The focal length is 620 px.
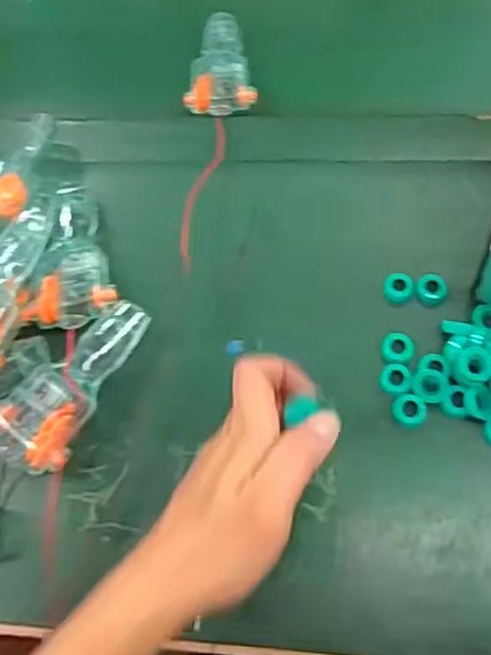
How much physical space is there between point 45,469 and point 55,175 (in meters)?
0.25

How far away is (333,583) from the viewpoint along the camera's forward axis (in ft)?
1.28

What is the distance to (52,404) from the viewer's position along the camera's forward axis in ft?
1.40

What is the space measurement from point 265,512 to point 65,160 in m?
0.37

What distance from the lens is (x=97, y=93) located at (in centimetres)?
112.2

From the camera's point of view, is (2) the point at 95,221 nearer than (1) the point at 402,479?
No

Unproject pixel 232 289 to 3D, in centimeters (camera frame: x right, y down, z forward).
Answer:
(-0.9, -3.1, 47.4)

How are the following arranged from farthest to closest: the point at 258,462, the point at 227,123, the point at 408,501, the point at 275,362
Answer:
the point at 227,123 > the point at 408,501 > the point at 275,362 > the point at 258,462

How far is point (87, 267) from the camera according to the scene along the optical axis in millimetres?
468

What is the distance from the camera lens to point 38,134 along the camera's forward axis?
523 mm

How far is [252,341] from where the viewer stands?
456 mm

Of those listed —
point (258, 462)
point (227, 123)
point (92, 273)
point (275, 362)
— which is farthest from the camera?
point (227, 123)

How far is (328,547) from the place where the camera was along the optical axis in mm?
397

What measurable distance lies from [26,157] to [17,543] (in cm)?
28.3

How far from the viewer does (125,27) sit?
104.5cm

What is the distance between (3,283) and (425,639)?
1.148 feet

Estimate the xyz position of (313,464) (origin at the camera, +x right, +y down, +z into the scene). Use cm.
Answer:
(3.4, 6.4, 31.1)

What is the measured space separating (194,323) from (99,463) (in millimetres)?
113

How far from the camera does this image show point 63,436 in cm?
42.6

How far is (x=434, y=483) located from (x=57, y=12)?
0.96 metres

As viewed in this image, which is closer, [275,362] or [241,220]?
[275,362]

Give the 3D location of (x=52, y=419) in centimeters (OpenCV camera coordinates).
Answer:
(-12.4, 5.6, 42.3)

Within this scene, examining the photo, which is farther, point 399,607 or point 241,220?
point 241,220
